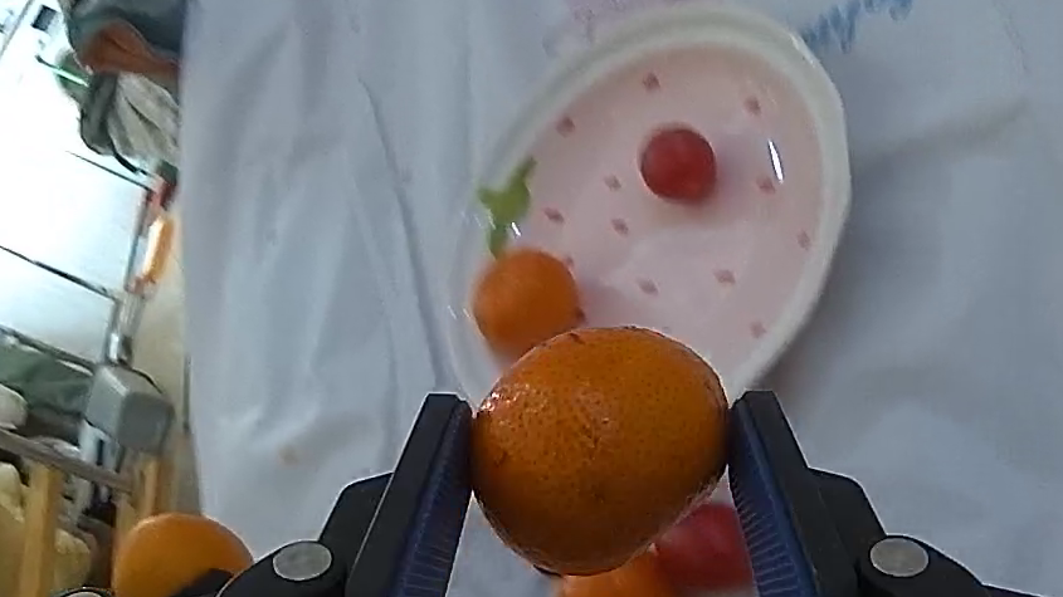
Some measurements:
On screen, relative to the red fruit near [705, 546], is the small mandarin near [526, 297] up or down?
A. up B. down
A. up
Imagine the robot picked up the red fruit near [705, 546] and placed it at the smaller mandarin near [598, 466]. Would it have moved the object closer to the camera or farther from the camera?
A. closer B. farther
A. closer
Would the red grape be too wide to fit between fingers spread 1 centimetre apart?
A. Yes B. No
A. Yes
